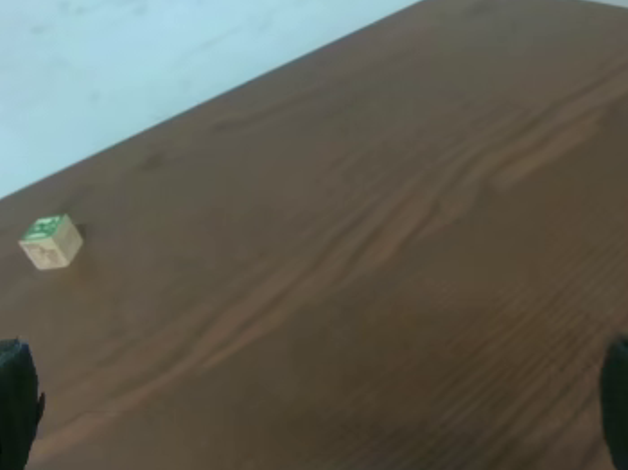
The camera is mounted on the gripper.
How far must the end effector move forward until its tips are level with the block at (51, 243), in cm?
The block at (51, 243) is 30.7 cm ahead.
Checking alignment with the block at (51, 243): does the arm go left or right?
Should be left.
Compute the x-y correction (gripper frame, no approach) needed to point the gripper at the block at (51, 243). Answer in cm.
It's 20.0 cm left and 16.2 cm down.
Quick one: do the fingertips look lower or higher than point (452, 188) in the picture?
The fingertips are lower in the picture.
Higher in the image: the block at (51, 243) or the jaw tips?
The block at (51, 243) is higher in the image.
